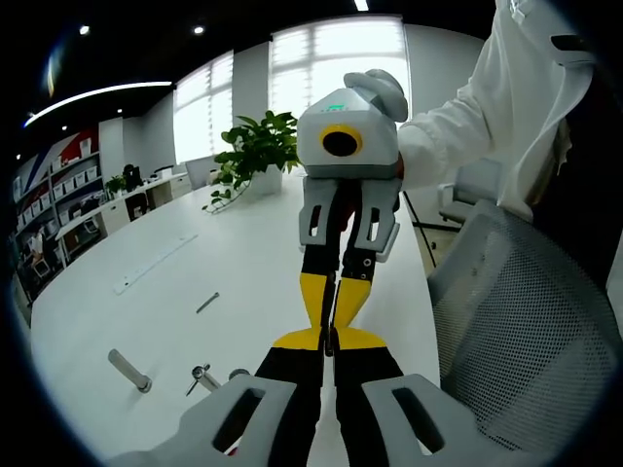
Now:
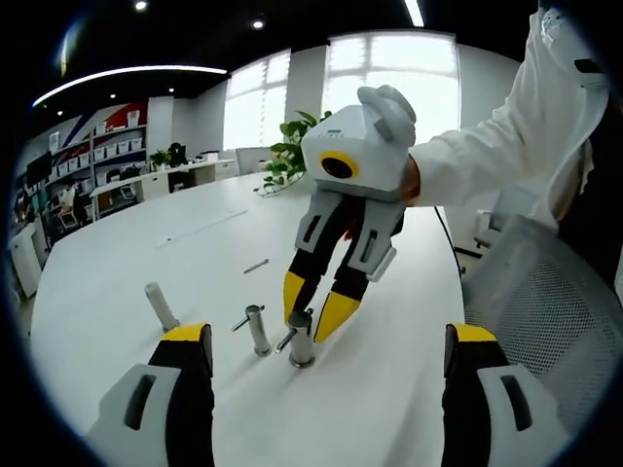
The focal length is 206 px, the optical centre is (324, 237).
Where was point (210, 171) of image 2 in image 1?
[166, 189]
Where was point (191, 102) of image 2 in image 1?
[139, 120]
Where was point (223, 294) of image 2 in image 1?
[182, 340]
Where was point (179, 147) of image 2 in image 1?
[133, 169]
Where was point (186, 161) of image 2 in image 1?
[142, 183]
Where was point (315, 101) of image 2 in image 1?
[261, 100]
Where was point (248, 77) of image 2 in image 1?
[193, 85]
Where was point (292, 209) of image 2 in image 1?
[242, 224]
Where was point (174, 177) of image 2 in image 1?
[132, 202]
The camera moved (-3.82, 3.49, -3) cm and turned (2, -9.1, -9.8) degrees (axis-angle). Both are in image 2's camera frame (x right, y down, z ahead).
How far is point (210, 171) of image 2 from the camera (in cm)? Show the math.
Match in image 1: (166, 189)
Lens distortion: too large to triangulate
Estimated depth ~ 277.3 cm
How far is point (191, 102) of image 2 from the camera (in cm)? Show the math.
Match in image 1: (139, 120)
Lens distortion: too large to triangulate
Estimated depth ~ 371.7 cm
